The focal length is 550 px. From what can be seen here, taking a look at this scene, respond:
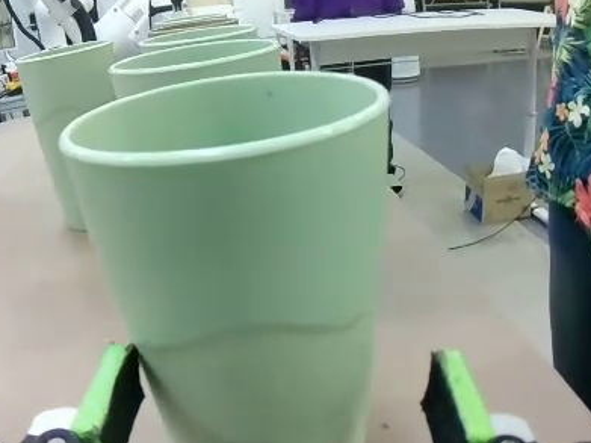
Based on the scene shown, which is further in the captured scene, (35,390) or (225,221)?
(35,390)

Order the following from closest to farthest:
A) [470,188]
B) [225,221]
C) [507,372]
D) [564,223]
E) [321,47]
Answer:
[225,221] < [507,372] < [564,223] < [321,47] < [470,188]

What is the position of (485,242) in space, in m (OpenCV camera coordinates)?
(0.801, 0.094, 2.174)

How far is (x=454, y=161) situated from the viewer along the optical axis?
3.235m

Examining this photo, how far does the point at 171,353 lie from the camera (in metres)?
0.125

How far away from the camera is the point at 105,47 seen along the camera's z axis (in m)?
0.412

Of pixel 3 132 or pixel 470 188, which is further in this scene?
pixel 470 188

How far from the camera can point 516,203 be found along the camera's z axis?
2262 millimetres

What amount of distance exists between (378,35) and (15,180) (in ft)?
4.646

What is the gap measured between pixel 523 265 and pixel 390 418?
6.338ft

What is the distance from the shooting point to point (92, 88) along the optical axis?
0.414 m

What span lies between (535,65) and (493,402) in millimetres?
2176

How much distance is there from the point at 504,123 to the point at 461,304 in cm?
268.9

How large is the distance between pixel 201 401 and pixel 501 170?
238.1 centimetres

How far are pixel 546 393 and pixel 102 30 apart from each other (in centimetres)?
81.3

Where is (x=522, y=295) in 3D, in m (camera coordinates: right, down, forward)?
(0.810, 0.269, 1.804)

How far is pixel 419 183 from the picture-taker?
2.796 m

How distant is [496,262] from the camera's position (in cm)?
202.0

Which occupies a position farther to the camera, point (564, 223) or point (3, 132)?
point (3, 132)

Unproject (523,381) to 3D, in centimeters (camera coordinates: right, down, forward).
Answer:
(11.6, 8.1, 24.9)

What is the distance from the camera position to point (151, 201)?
102mm

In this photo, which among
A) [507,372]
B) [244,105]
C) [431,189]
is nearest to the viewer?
[244,105]

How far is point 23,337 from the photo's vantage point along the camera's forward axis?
0.321 meters
